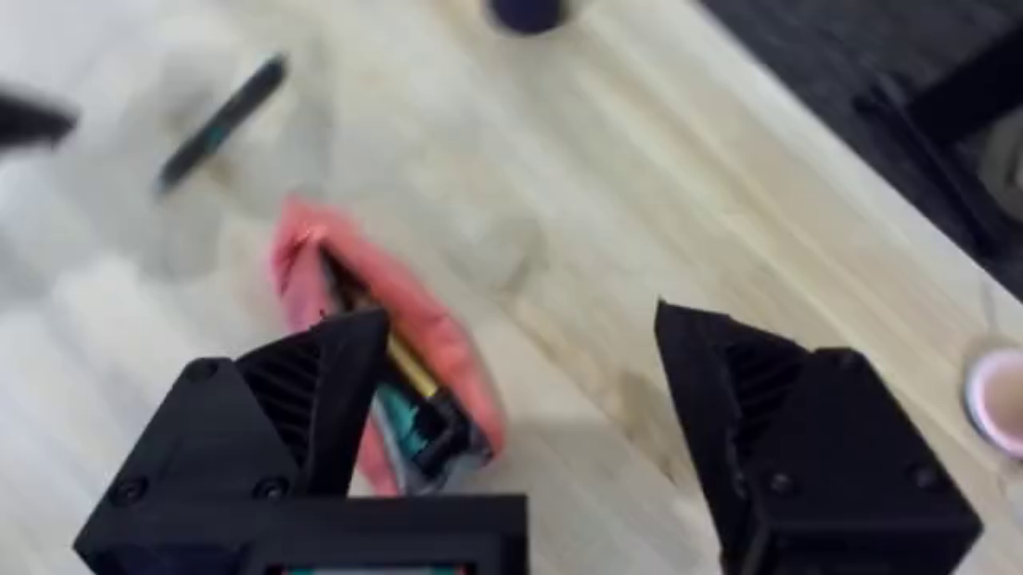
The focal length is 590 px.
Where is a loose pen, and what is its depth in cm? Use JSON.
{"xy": [224, 118], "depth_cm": 46.9}
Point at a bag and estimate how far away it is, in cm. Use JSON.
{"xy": [438, 333], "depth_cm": 38.1}
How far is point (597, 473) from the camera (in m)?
0.44
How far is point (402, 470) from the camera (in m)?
0.40
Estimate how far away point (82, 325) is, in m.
0.44
